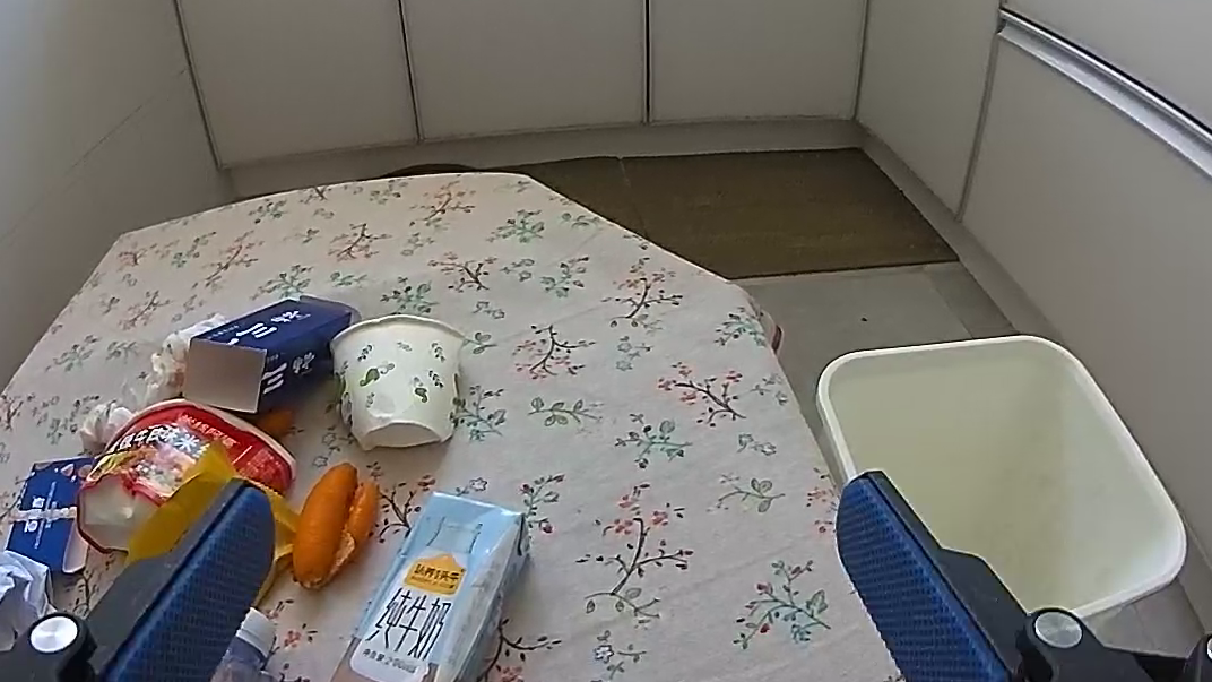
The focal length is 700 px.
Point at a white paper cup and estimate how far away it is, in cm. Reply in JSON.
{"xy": [401, 379], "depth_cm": 39.9}
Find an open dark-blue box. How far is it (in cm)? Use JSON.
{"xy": [271, 351], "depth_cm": 37.2}
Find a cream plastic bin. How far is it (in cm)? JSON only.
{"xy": [1125, 450], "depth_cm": 33.9}
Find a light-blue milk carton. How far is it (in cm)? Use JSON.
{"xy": [435, 614], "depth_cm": 27.8}
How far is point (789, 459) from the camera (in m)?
0.373
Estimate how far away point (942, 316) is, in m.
0.862
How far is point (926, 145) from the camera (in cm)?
95.6
